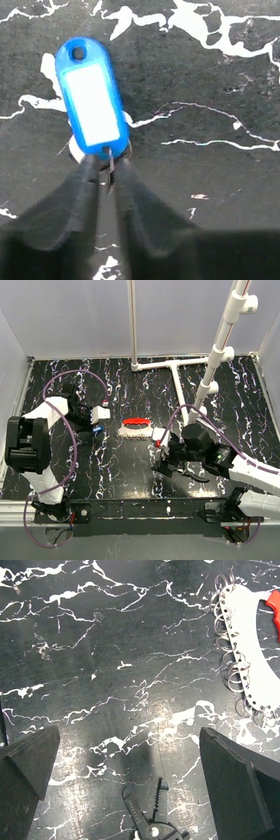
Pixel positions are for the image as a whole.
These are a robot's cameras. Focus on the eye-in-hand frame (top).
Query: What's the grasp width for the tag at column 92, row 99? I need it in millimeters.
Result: 21
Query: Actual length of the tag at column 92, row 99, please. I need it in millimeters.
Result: 49
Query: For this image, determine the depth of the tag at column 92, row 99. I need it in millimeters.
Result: 141
